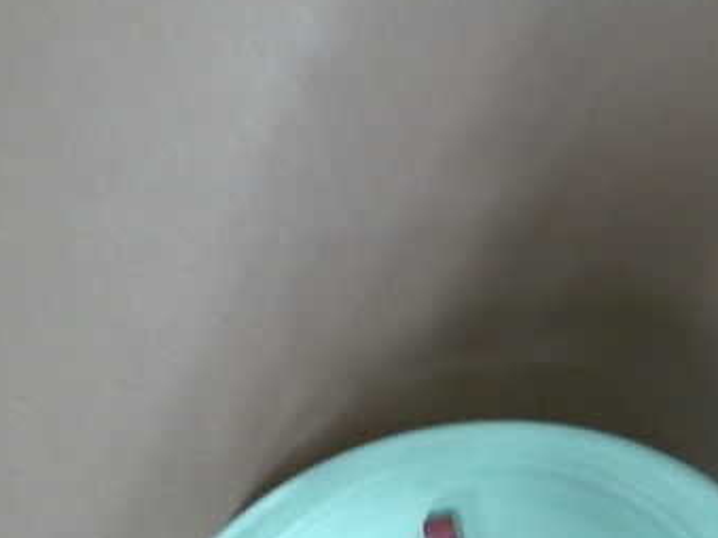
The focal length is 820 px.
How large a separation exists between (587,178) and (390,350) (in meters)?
0.07

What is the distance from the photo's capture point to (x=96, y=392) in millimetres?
231

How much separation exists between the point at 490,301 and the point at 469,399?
28 mm

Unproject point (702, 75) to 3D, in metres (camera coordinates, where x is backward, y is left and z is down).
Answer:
(-0.204, -0.089, -0.050)

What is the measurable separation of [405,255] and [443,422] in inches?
1.89

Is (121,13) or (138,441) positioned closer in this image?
(121,13)

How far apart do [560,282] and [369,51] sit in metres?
0.08

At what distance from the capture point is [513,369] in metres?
0.22

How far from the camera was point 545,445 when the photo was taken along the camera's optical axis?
8.04 inches

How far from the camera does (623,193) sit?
211mm

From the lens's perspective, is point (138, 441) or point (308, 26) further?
point (138, 441)

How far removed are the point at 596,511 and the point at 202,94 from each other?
6.00 inches

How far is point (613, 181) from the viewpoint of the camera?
211 millimetres

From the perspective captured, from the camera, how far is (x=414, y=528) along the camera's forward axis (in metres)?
0.23

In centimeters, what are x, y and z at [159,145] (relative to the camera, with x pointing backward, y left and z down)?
(-21.7, 4.9, -3.1)

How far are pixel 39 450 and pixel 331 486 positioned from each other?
8.3cm

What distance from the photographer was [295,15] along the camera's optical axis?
0.21 m

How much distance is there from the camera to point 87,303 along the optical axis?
226 mm

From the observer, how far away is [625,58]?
0.20 m

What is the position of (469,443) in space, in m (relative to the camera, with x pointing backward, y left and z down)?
(-0.204, -0.028, 0.044)
